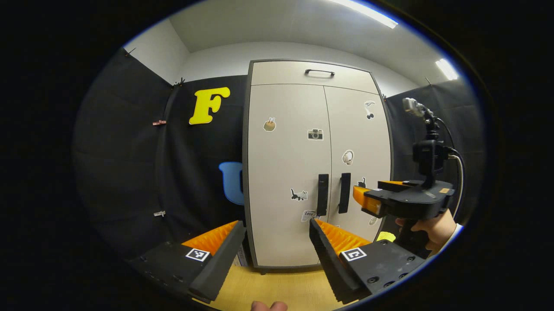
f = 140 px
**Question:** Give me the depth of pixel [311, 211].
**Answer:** 40.4 centimetres

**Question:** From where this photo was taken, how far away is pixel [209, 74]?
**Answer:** 82.8 centimetres

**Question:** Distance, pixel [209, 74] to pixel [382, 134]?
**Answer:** 123.0 centimetres

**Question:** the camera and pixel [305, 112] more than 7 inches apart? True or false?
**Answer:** true

